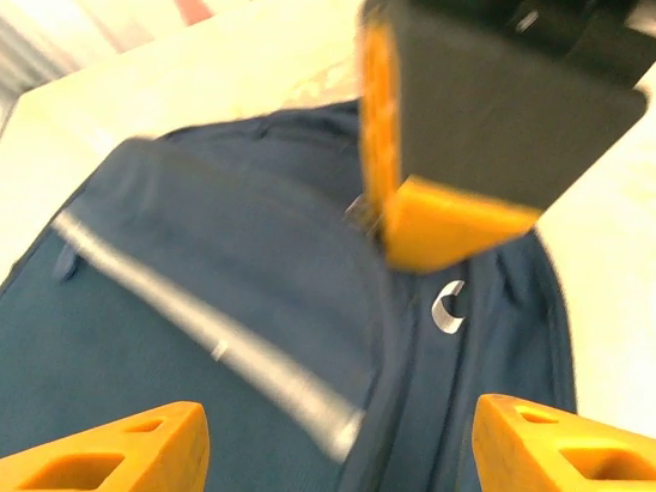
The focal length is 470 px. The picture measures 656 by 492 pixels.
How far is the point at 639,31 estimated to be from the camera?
0.319ft

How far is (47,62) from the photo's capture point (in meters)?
0.61

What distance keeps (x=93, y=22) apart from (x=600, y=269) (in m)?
0.61

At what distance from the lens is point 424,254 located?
0.13 m

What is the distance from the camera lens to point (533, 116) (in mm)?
99

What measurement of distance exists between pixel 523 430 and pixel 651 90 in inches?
11.47

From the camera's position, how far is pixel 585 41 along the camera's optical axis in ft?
0.32

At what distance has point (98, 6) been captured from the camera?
0.56 m

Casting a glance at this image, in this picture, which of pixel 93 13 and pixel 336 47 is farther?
pixel 93 13

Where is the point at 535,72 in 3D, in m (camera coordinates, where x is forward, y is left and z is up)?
(0.095, -0.043, 0.036)

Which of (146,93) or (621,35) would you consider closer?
(621,35)

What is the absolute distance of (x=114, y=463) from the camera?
71mm

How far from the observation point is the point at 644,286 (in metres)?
0.23

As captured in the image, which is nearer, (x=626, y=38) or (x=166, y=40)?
(x=626, y=38)

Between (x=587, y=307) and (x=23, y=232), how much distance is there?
0.47 meters

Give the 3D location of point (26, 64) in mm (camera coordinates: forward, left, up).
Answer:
(604, 391, 236)

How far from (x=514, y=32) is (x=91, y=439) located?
110 mm

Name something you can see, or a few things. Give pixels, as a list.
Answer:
- bag (194, 323)
